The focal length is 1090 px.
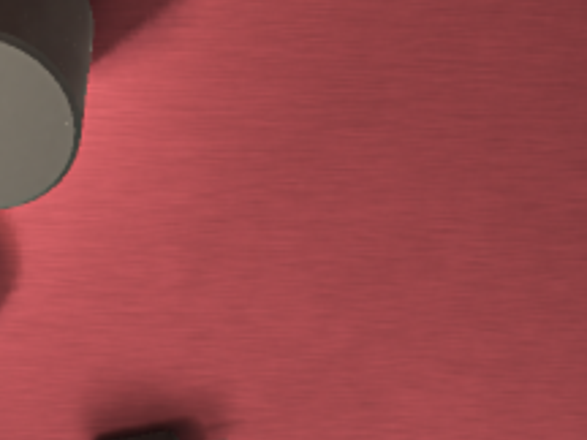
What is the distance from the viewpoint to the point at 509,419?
37.0 centimetres

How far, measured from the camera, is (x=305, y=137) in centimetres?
30.2

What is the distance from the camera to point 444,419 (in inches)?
14.46

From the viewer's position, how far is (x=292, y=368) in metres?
0.349
